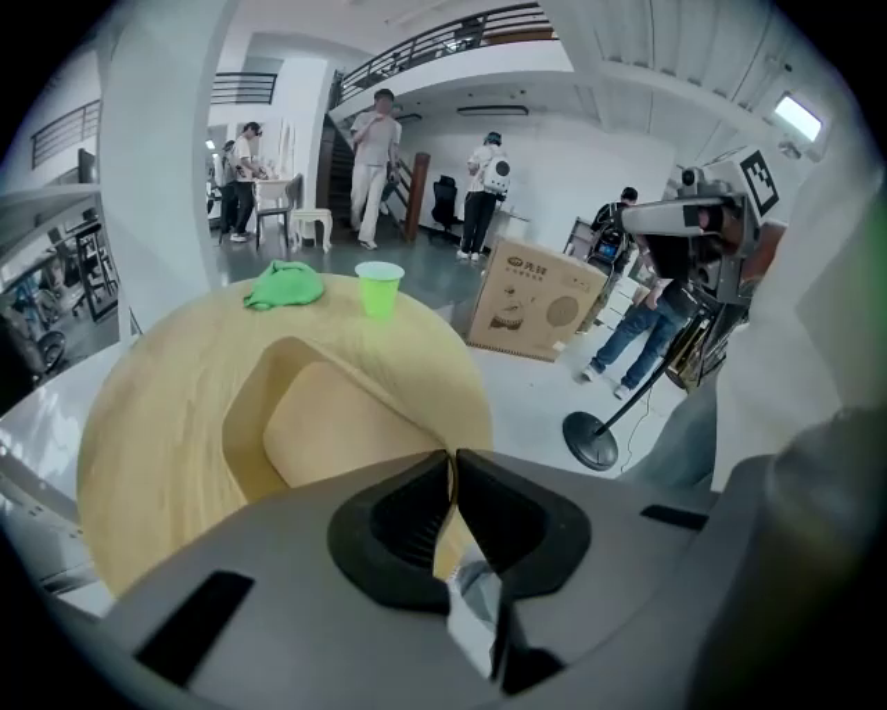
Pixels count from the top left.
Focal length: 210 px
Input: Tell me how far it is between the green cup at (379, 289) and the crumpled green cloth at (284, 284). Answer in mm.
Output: 197 mm
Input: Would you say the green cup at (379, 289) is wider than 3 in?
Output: No
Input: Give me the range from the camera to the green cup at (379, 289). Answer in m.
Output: 0.306 m
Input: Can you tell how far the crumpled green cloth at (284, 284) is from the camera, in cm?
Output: 32.2 cm
